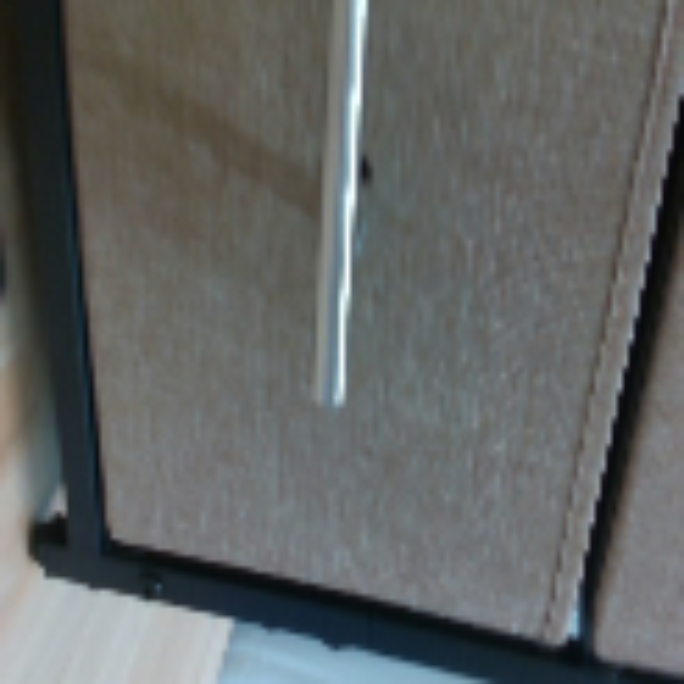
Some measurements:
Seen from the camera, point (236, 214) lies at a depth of 22.9 cm.
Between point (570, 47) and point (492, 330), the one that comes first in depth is point (570, 47).
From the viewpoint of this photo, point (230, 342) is 24.6 cm away.
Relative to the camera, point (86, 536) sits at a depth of 28.2 cm.
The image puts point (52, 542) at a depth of 28.6 cm.
